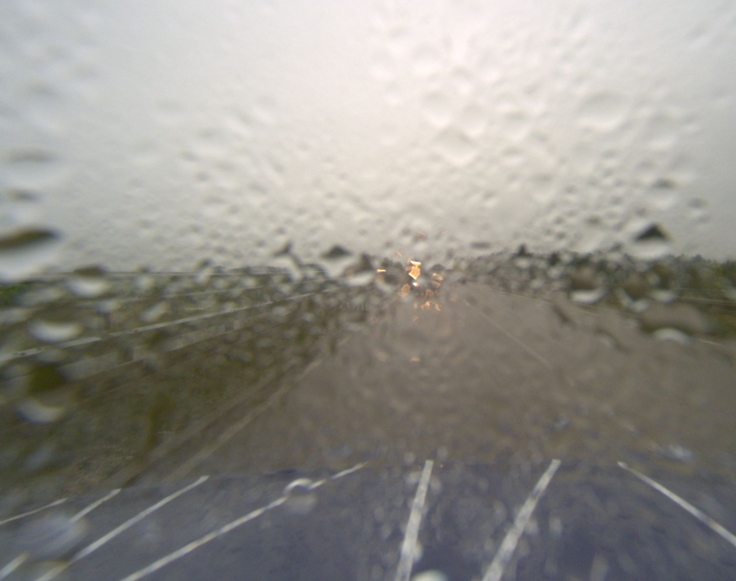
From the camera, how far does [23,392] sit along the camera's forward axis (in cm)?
333

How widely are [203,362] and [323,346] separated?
3.29m

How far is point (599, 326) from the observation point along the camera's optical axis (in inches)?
375

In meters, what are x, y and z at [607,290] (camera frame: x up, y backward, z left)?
(-0.02, -12.83, -9.04)

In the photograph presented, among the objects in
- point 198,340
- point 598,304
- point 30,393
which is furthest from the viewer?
point 598,304

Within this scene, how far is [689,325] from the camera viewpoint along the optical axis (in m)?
7.85

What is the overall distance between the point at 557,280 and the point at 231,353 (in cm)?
1975

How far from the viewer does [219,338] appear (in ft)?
20.6

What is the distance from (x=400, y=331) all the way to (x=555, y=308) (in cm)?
810

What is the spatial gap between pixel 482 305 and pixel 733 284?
397 inches

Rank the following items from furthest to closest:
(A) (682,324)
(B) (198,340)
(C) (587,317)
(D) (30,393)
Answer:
(C) (587,317), (A) (682,324), (B) (198,340), (D) (30,393)

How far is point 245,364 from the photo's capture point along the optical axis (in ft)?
20.9

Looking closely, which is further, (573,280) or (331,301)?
(573,280)

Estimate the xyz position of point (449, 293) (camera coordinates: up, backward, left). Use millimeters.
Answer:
(-223, -24732, -5631)

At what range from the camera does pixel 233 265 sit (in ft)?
46.6

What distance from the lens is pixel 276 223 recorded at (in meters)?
14.4

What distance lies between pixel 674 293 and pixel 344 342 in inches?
346

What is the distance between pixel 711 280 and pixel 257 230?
18173mm

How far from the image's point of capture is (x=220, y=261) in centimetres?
1405

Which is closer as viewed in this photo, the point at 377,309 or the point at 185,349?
the point at 185,349

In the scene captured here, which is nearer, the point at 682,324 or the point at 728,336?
the point at 728,336

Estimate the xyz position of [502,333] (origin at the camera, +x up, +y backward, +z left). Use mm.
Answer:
(-1103, -9308, -3506)

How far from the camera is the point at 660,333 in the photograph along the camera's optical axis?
26.6 feet
